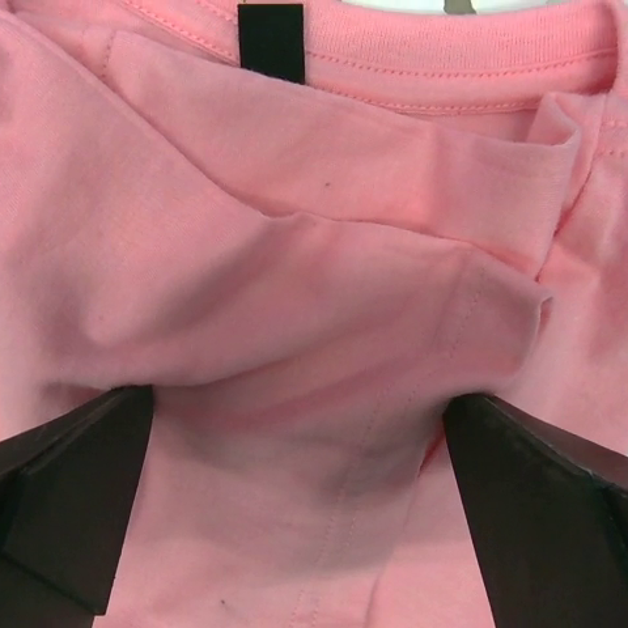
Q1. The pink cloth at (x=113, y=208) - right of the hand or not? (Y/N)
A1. N

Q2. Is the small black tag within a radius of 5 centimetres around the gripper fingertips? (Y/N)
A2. N

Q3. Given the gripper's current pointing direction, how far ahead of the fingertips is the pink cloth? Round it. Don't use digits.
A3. Two centimetres

